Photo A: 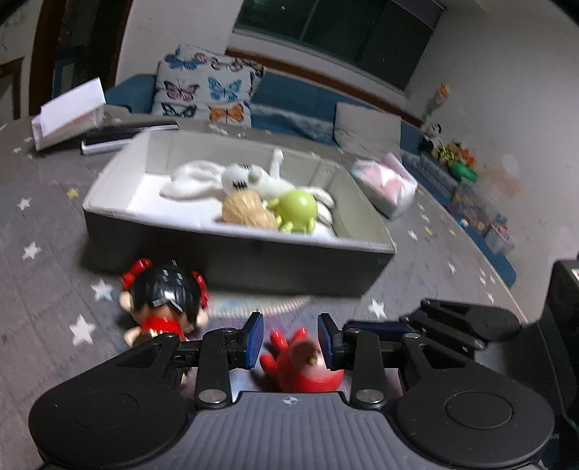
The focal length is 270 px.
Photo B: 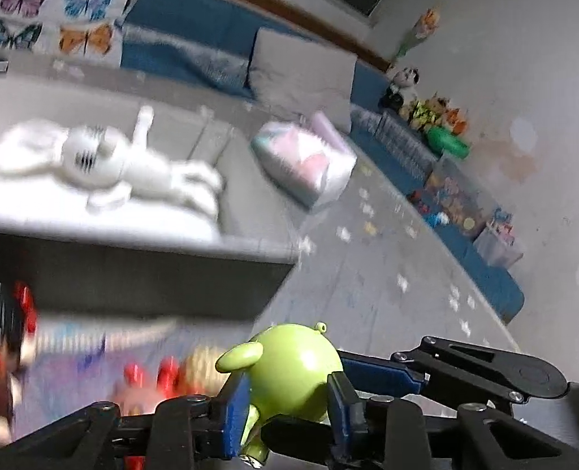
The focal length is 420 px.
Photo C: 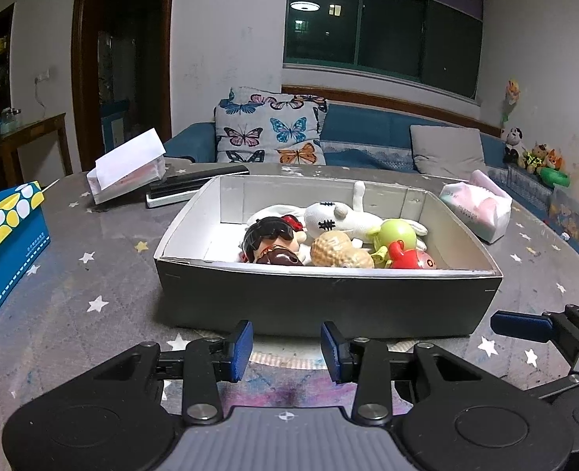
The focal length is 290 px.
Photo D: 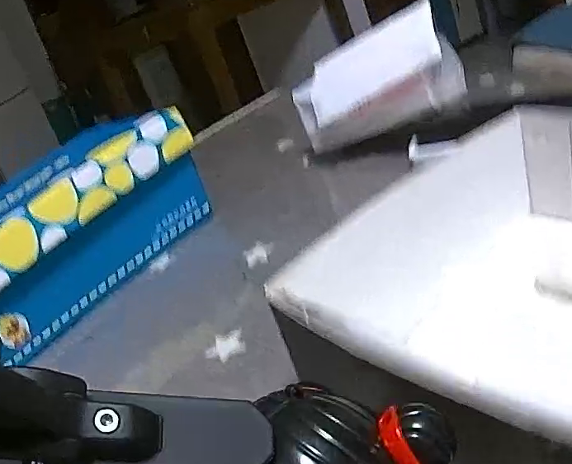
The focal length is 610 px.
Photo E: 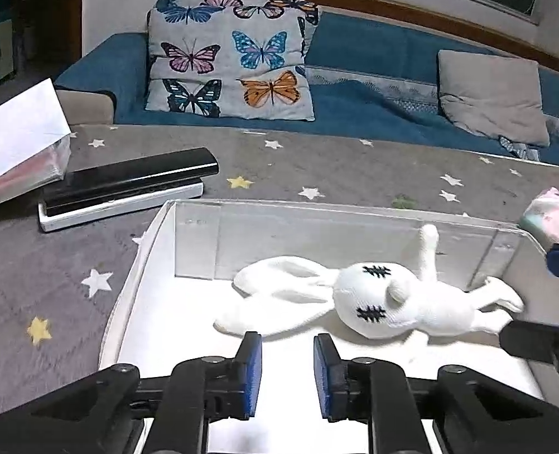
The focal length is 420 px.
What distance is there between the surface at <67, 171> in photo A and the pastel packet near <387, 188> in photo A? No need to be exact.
21 inches

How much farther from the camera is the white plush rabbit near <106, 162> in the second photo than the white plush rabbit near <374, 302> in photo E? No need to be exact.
3 inches

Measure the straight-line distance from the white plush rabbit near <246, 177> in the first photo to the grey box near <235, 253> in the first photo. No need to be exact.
5 inches

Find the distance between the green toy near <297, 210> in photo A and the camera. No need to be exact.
12 inches

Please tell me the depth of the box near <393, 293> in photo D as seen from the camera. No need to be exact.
11 inches

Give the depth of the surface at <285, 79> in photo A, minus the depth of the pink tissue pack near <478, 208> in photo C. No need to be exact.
48 inches

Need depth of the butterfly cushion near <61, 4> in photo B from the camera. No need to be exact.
48 inches

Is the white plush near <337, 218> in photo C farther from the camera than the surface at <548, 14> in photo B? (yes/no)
No

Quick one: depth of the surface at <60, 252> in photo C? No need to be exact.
12 inches

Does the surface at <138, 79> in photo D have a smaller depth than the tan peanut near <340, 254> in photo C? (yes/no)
No

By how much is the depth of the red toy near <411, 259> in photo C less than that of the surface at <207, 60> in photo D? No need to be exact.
74 inches

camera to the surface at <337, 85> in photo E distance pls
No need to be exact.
69 inches

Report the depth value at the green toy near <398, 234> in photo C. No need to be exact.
12 inches

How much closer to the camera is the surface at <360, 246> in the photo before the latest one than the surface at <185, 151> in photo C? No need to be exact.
39 inches

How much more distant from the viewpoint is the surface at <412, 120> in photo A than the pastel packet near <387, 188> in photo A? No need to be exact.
77 inches

